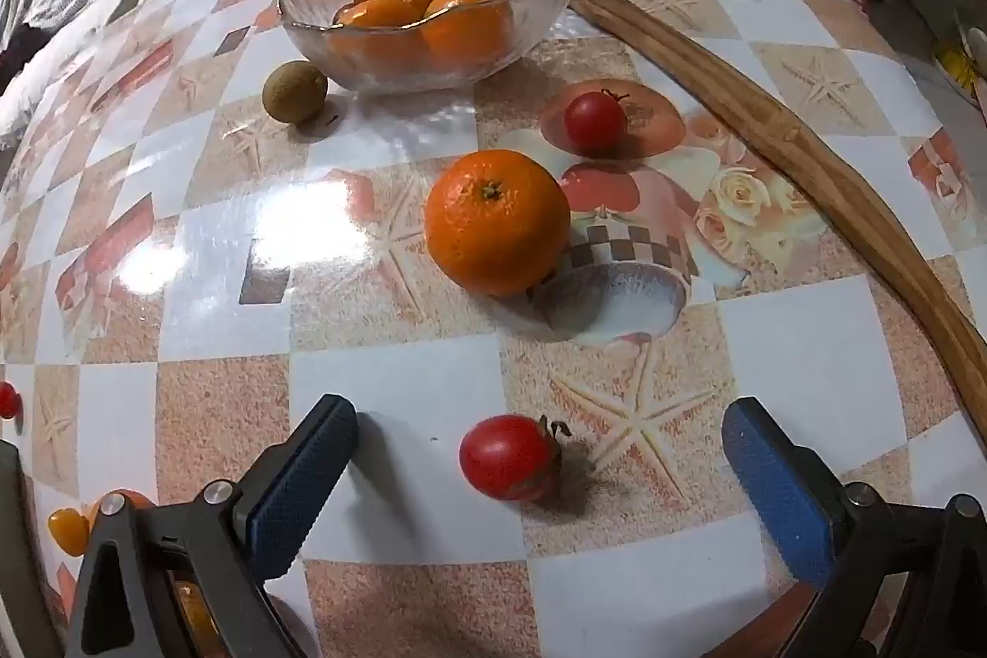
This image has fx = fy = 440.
Is the large orange at (495, 213) more than 7.9cm wide, edge to edge? Return a boolean.

False

